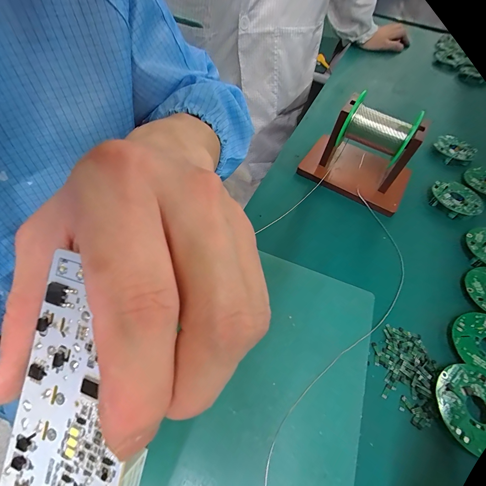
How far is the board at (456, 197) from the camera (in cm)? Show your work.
Endpoints: (432, 185), (479, 214)
Physical span ≈ 7.6 cm
Span in pixels = √((479 − 432)² + (214 − 185)²) = 55 px
Focal length ≈ 260 px
Distance from the camera = focal length × physical span ÷ span in pixels = 260 × 7.6 ÷ 55 = 35.9 cm
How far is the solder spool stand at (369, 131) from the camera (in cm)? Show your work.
Endpoints: (301, 160), (399, 206)
Physical span ≈ 13.9 cm
Span in pixels = √((399 − 301)² + (206 − 160)²) = 108 px
Distance from the camera = focal length × physical span ÷ span in pixels = 260 × 13.9 ÷ 108 = 33.5 cm
